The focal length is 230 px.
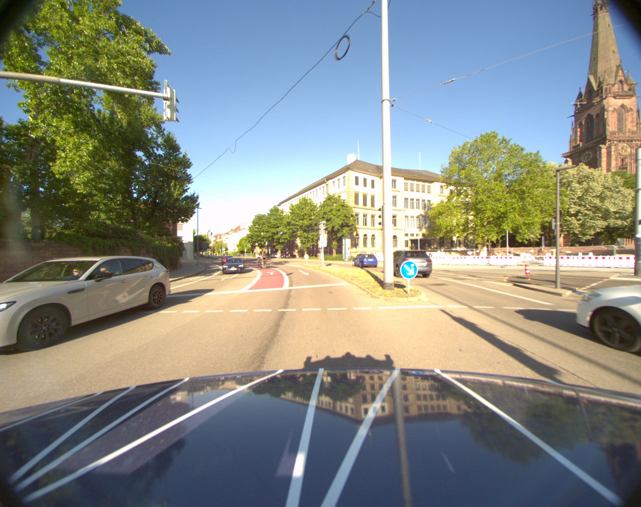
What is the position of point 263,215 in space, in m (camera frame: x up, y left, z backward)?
(14.20, 20.20, -78.23)

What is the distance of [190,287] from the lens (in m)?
12.7

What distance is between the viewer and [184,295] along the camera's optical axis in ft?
32.9

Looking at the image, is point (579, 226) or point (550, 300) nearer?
point (550, 300)

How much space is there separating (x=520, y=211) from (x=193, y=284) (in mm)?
46377

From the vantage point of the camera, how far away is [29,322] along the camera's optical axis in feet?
12.9

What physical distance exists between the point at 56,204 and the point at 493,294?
21.9 metres

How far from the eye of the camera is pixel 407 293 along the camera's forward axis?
792 cm

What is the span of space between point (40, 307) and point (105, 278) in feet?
9.03

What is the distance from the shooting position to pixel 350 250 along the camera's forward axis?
1606 inches

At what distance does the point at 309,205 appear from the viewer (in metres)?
53.3

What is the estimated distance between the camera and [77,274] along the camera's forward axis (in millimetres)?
5853

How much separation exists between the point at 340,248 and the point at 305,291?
137 feet

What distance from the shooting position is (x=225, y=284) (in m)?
13.6

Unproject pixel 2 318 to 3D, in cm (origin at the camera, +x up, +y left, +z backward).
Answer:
(-101, 515, -363)

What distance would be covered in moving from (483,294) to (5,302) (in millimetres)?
12554

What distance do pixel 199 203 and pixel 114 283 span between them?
27.1 m

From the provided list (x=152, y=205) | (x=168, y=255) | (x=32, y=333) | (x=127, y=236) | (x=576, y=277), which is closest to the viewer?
(x=32, y=333)

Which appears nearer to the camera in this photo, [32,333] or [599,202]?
[32,333]

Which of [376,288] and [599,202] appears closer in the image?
[376,288]

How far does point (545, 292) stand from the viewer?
28.4 ft

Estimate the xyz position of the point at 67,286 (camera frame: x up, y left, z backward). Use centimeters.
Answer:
(-65, 538, -476)

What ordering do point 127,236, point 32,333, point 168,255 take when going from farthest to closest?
point 168,255 → point 127,236 → point 32,333
